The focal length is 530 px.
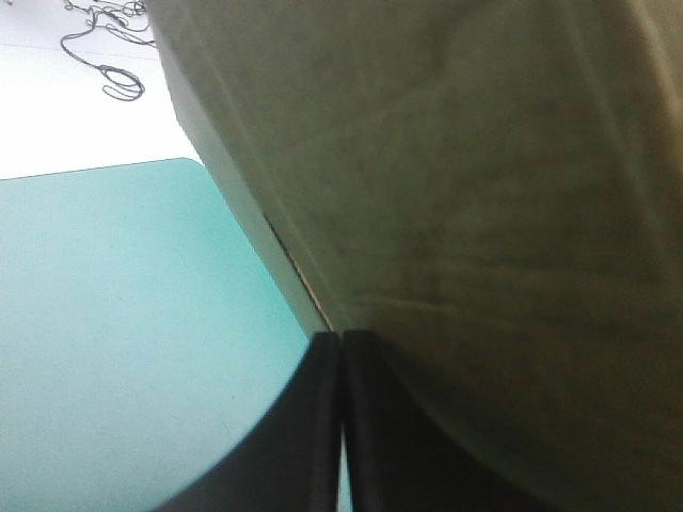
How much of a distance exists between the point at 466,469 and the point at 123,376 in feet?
1.583

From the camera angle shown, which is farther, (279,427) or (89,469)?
(89,469)

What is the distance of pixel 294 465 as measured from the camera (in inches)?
2.68

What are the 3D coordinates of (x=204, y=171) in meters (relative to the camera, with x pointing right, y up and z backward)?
(-0.216, 0.096, -0.860)

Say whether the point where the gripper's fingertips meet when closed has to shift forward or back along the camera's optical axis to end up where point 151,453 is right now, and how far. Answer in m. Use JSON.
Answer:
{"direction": "forward", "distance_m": 0.327}

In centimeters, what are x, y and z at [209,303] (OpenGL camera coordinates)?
(-15.1, -8.7, -62.6)

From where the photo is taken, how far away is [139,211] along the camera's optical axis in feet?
2.233

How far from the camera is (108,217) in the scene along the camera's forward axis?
0.639 m

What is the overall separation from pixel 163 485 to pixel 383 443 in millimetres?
428

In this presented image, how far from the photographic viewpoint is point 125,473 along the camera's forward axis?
0.423 metres

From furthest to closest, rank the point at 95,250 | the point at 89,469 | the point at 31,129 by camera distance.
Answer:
the point at 31,129 > the point at 95,250 > the point at 89,469

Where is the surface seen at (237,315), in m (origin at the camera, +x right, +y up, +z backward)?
(-0.121, -0.104, -0.640)

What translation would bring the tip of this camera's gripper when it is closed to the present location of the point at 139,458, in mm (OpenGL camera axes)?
(-165, -157, -319)

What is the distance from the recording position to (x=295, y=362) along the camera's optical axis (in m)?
0.635

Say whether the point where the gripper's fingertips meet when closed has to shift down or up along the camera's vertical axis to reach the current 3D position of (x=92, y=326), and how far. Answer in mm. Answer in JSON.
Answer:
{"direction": "down", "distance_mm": 61}

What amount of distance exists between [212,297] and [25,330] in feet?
0.689

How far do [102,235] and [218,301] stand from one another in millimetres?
151

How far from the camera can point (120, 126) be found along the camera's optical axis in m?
2.159

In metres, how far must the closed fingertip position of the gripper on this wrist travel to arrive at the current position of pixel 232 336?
0.509

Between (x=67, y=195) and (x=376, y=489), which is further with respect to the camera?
(x=67, y=195)

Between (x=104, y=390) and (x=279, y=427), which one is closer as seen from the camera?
(x=279, y=427)

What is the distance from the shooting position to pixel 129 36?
2880 millimetres

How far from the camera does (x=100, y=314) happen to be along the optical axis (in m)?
0.525

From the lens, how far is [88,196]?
2.123 ft

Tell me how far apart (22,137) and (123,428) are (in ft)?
5.362

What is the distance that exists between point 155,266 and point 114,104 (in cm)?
188.8

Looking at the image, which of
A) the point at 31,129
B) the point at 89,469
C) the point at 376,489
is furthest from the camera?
the point at 31,129
